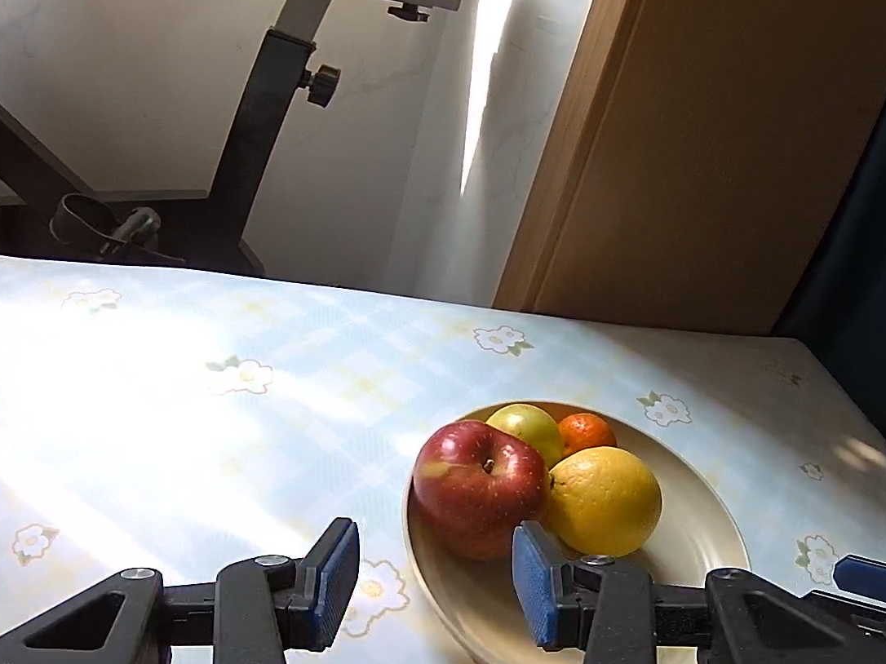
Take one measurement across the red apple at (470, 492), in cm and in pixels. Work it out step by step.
Physical size ≈ 6.0 cm
Endpoints: (437, 536), (513, 436)
Apparent size = √((513 − 437)² + (536 − 436)²) = 126 px
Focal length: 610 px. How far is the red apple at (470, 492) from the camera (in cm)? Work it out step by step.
Distance from the camera = focal length × physical size ÷ apparent size = 610 × 6.0 ÷ 126 = 29.0 cm
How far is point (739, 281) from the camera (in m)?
0.574
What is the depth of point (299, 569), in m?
0.112
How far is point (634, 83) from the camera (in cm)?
42.1
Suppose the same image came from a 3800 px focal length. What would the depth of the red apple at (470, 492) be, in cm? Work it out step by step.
Distance from the camera = focal length × physical size ÷ apparent size = 3800 × 6.0 ÷ 126 = 181.0 cm
